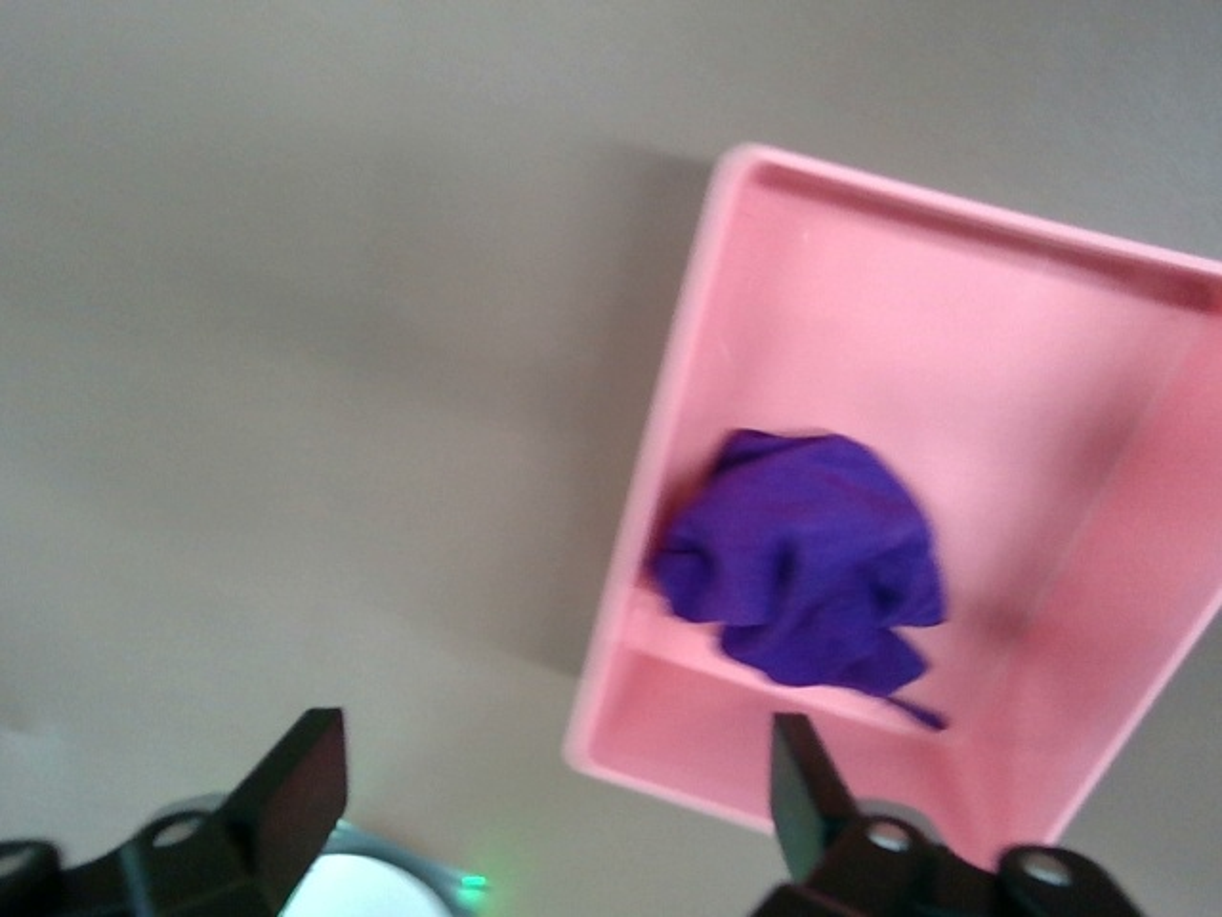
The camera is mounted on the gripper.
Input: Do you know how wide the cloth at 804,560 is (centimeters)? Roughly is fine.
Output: 14 cm, roughly.
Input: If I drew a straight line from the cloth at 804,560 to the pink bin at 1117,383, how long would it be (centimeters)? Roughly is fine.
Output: Best guess: 18 cm.
